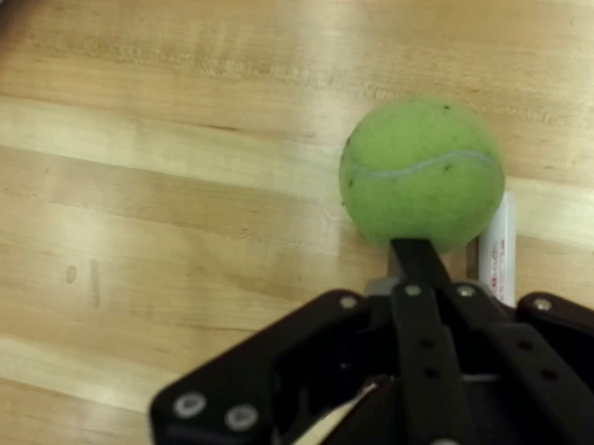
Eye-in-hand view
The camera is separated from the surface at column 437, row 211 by 14.5 cm.
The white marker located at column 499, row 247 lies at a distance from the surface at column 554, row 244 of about 3.3 cm.
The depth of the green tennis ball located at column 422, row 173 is 14.1 cm.
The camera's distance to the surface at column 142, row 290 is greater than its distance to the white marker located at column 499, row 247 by 5.9 cm.
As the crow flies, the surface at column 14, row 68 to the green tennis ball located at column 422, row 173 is 22.9 cm.
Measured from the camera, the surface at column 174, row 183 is 23.9 cm away.
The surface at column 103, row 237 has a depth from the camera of 25.2 cm.
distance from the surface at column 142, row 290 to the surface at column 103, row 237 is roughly 3.5 cm
